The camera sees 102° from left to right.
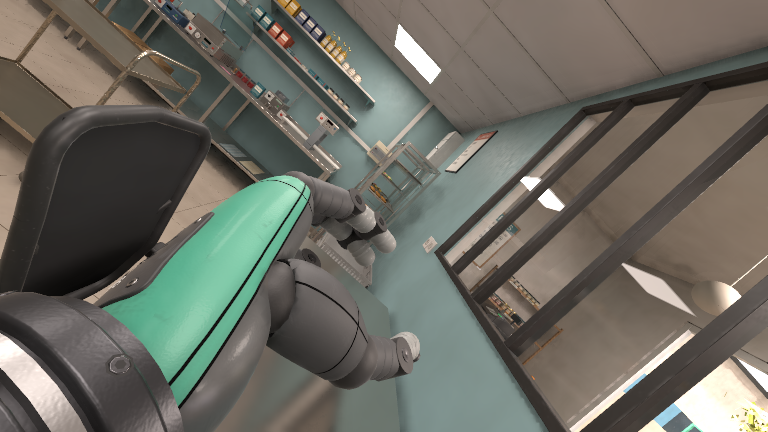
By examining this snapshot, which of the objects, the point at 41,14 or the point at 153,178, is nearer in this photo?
the point at 153,178

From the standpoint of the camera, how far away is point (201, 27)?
328.3 centimetres

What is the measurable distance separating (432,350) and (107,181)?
3.345 ft

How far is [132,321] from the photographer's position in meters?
0.067

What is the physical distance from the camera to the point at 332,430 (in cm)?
68.7

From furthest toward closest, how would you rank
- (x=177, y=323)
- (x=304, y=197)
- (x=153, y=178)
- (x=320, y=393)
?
(x=153, y=178), (x=320, y=393), (x=304, y=197), (x=177, y=323)

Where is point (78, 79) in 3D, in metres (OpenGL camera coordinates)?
(-2.693, 1.203, -2.767)

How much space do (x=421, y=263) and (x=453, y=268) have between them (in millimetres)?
391

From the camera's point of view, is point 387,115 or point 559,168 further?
point 387,115

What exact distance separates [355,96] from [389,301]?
9.984 ft

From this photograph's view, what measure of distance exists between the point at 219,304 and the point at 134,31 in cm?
516.4

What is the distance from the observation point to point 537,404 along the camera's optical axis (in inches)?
25.47

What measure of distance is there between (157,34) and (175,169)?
13.659 feet

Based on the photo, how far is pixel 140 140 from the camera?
2.299 ft

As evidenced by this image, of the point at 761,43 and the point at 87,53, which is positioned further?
the point at 87,53

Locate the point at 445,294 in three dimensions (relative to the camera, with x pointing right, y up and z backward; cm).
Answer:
(25.6, -32.6, -130.5)

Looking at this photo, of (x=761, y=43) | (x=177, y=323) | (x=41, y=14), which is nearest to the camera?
(x=177, y=323)

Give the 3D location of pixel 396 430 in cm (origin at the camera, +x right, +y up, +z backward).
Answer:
(3.4, -58.8, -86.0)

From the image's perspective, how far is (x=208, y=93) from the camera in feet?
12.905

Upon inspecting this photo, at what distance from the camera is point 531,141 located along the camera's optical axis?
185.5cm

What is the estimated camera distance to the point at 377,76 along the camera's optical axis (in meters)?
3.961

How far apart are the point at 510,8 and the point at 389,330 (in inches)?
66.86

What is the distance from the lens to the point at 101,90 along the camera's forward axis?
9.606ft
